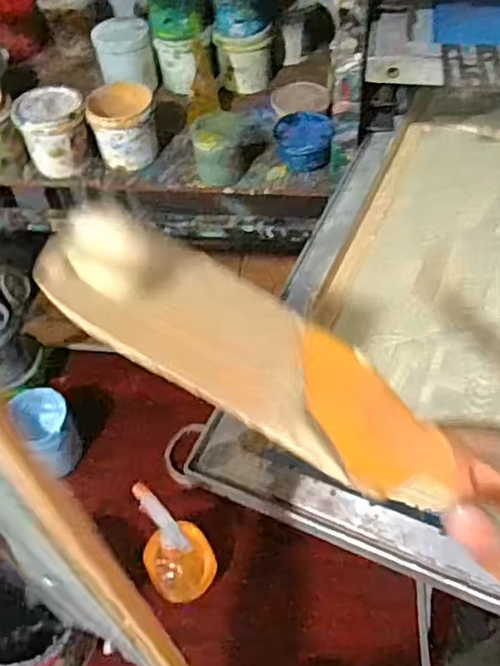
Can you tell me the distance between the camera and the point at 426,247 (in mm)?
667

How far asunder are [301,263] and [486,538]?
46.9 cm

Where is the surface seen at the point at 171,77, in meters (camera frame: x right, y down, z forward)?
(-0.168, -0.549, 1.348)

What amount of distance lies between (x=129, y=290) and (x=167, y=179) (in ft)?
3.56

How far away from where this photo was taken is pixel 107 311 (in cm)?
16.2

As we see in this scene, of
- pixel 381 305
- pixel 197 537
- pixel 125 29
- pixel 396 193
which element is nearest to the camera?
pixel 381 305

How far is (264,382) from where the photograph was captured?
0.18 metres

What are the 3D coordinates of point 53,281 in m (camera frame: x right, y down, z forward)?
(-0.048, -0.013, 0.157)

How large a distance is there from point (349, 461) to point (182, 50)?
1288 millimetres

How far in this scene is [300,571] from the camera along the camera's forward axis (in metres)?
0.84

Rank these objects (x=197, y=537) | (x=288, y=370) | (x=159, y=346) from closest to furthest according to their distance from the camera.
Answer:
(x=159, y=346) < (x=288, y=370) < (x=197, y=537)

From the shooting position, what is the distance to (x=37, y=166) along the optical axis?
4.037 ft

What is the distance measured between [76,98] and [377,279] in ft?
2.60

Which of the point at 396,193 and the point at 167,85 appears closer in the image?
the point at 396,193

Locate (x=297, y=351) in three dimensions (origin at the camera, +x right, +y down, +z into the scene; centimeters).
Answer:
(1.5, 0.6, 19.7)

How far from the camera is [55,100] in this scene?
1172mm

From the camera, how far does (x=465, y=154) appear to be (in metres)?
0.74

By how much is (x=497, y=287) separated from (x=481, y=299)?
0.072 feet

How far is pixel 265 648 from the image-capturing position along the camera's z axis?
2.690ft

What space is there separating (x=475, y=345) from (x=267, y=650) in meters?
0.47

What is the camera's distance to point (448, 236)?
2.203ft

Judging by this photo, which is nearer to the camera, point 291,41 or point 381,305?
point 381,305

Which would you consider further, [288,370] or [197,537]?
[197,537]
